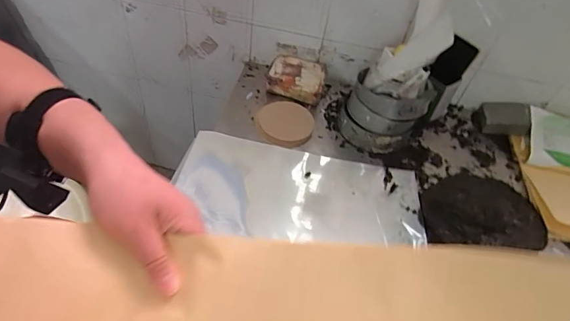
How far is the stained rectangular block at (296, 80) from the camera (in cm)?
102.6
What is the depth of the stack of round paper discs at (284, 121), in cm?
93.7
